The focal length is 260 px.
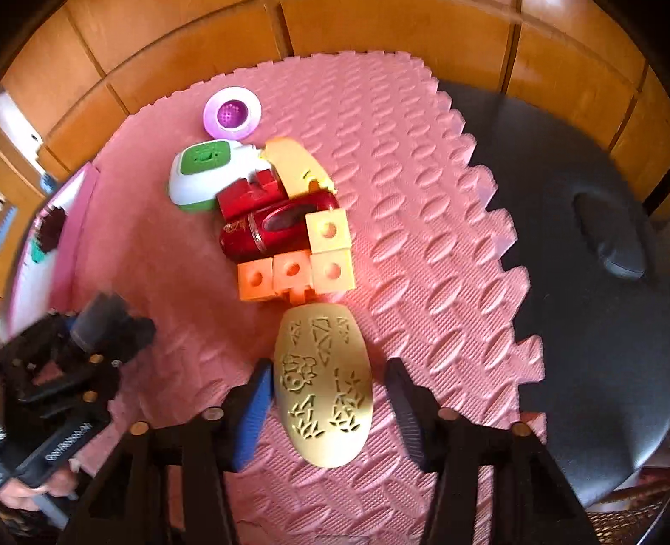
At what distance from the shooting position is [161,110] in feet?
1.044

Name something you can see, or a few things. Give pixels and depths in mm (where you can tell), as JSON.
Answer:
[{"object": "red bottle", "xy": [271, 231], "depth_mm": 141}, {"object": "yellow embossed oval case", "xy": [324, 389], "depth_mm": 95}, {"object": "white-green box", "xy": [202, 176], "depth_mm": 141}, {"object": "black padded table", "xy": [590, 294]}, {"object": "purple cup", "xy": [231, 112], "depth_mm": 206}, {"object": "red block", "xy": [246, 196], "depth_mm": 144}]

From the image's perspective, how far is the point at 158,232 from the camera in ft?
0.604

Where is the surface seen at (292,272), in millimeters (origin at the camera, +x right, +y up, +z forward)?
(-21, 0, 131)

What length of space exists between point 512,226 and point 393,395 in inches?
5.67

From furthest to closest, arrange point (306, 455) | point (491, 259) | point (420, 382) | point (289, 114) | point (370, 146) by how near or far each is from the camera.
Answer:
1. point (289, 114)
2. point (370, 146)
3. point (491, 259)
4. point (420, 382)
5. point (306, 455)

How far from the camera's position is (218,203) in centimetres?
15.8

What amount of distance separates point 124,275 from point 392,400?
0.730 feet

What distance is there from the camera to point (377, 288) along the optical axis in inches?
5.64

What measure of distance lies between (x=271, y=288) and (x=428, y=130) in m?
0.196

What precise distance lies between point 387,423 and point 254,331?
8.7 cm

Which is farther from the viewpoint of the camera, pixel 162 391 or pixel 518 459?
pixel 162 391

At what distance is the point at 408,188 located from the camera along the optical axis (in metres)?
0.173

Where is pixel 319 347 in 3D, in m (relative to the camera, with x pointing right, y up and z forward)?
(-0.006, -0.031, 0.104)

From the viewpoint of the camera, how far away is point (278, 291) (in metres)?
0.128

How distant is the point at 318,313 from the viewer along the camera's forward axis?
114 mm

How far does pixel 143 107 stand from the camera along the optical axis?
0.361m

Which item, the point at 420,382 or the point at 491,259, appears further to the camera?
the point at 491,259
